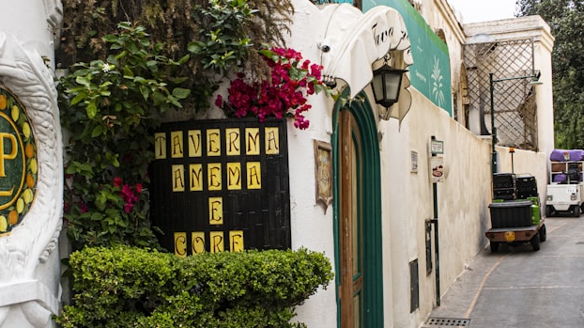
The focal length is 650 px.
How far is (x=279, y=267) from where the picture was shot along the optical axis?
13.6ft

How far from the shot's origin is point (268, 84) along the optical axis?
15.4 ft

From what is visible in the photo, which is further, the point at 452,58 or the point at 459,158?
the point at 452,58

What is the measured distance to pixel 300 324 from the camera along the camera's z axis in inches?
185

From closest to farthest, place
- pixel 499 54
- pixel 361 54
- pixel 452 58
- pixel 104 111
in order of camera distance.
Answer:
pixel 104 111 < pixel 361 54 < pixel 452 58 < pixel 499 54

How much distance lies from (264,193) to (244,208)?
175 millimetres

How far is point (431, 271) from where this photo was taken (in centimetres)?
1058

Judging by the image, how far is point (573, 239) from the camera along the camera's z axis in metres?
19.5

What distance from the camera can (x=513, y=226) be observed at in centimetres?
1705

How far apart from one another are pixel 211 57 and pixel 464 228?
38.1 ft

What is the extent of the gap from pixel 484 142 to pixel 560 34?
15564mm

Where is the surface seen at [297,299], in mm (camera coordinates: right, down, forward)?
(35, 908, 4352)

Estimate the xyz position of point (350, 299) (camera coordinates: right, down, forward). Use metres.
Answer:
(0.63, 1.45, 6.93)

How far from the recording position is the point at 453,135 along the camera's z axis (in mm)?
14080

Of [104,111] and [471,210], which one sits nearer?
[104,111]

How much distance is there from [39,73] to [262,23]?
5.28 feet

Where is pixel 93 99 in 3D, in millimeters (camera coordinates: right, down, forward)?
(-1226, -398, 4123)

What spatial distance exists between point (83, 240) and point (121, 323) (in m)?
0.60

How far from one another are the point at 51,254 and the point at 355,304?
13.3ft

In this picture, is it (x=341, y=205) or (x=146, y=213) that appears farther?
(x=341, y=205)

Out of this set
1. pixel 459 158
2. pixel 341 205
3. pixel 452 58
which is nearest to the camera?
pixel 341 205

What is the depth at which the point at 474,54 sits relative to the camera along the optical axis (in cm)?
2484

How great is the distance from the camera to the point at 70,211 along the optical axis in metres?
4.31
